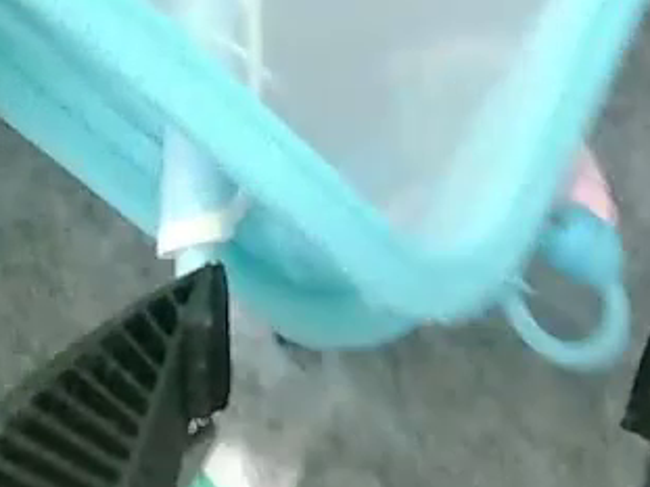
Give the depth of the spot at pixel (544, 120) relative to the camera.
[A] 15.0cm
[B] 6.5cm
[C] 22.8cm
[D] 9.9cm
A
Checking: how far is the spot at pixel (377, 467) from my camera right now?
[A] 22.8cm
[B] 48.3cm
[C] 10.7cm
A
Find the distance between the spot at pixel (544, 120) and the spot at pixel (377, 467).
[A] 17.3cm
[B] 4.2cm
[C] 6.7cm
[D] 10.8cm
D
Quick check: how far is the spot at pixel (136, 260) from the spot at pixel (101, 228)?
1.1cm
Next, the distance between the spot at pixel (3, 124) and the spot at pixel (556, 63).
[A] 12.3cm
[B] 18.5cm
A
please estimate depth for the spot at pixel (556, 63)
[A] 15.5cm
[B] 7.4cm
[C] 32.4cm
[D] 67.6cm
A
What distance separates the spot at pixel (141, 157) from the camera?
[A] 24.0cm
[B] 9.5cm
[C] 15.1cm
C
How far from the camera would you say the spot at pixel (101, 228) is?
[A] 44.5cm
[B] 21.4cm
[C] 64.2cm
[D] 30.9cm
B
